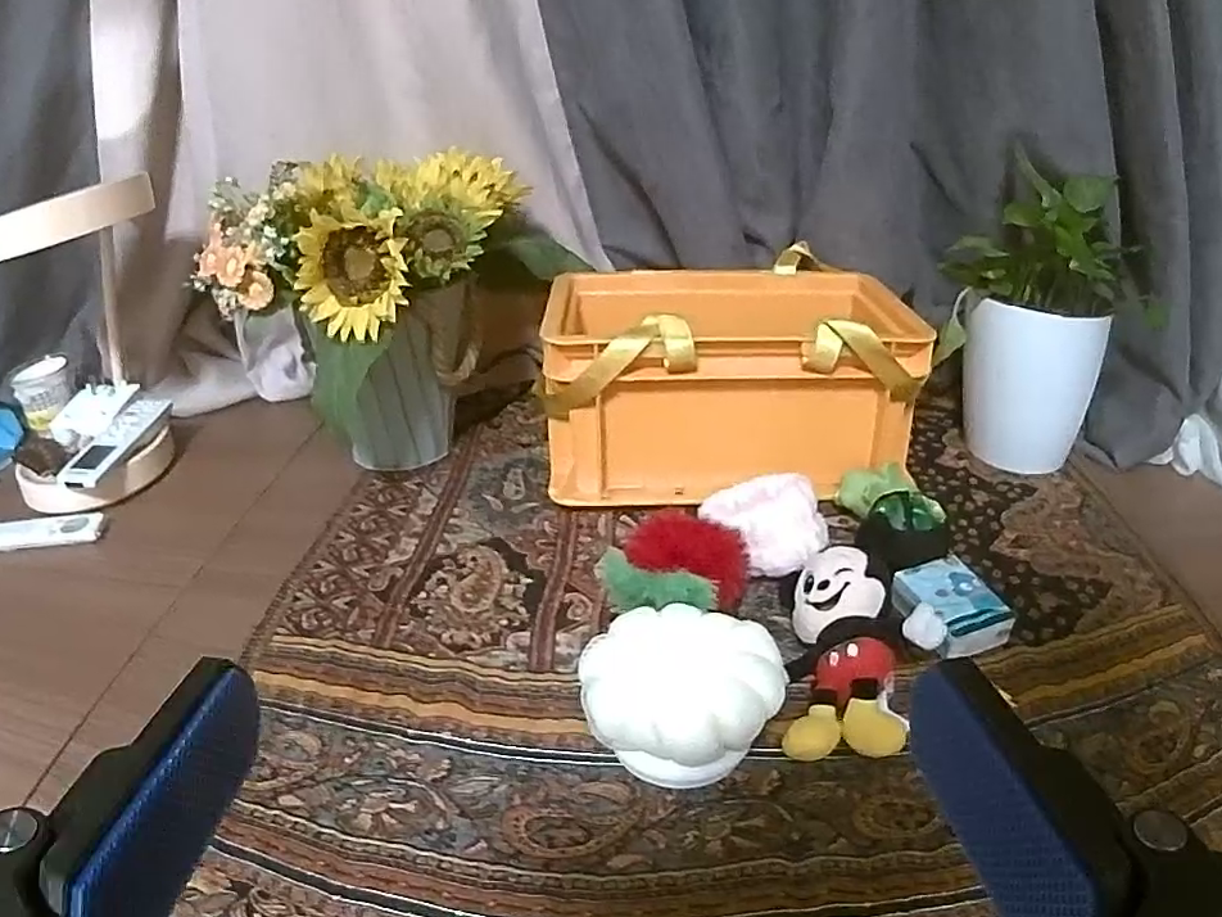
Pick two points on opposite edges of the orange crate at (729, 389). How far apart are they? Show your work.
Real size ≈ 29.0 cm
Edge pixels: (537, 391), (923, 385)
Size in pixels = √((923 - 537)² + (391 - 385)²) = 386 px
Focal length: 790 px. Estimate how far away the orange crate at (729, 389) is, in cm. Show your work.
Distance from the camera = focal length · real size / size in pixels = 790 · 29.0 / 386 = 59.4 cm
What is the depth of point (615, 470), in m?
0.610
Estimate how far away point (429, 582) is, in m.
0.539
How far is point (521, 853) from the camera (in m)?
0.338
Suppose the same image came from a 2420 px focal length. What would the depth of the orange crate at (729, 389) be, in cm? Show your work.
Distance from the camera = focal length · real size / size in pixels = 2420 · 29.0 / 386 = 181.8 cm
